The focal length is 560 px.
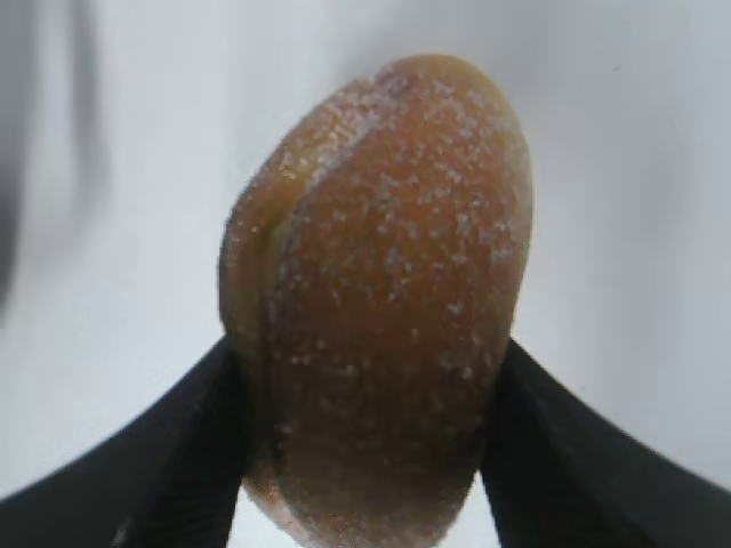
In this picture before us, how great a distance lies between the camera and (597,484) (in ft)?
0.220

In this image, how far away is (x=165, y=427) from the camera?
8.1cm

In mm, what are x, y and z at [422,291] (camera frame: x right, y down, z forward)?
(9, 7, 96)

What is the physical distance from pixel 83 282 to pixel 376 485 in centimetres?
17.1

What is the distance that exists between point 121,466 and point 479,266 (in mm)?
64

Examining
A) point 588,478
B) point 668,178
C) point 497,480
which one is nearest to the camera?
point 588,478

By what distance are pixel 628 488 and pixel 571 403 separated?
0.073ft

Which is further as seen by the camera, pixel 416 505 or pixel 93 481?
pixel 416 505

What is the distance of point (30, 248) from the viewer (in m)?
0.226

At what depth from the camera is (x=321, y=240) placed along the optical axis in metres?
0.097

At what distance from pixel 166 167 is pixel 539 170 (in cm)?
13.7

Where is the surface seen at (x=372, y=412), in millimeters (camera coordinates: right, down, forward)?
(1, 28, 99)

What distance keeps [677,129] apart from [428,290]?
0.128 meters

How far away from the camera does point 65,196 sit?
0.220 m

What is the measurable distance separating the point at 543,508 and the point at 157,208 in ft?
0.596

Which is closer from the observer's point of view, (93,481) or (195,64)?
(93,481)

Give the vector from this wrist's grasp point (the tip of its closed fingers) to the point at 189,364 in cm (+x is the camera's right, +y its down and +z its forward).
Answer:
(-7.2, 2.0, 10.7)

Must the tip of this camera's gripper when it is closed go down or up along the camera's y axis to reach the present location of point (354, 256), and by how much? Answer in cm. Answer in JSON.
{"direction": "up", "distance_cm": 2.5}

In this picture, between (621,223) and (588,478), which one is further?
(621,223)

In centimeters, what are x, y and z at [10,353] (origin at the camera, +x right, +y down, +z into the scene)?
(-15.0, 4.2, 23.7)

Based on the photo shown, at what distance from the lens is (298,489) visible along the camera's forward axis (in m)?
0.108

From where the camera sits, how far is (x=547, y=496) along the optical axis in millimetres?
78

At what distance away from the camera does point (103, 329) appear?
230 millimetres

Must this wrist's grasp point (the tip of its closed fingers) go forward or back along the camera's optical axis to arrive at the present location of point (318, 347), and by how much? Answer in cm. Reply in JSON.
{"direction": "back", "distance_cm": 2.4}

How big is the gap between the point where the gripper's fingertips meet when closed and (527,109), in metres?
0.116

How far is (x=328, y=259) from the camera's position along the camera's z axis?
96mm

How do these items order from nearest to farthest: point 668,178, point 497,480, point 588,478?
1. point 588,478
2. point 497,480
3. point 668,178
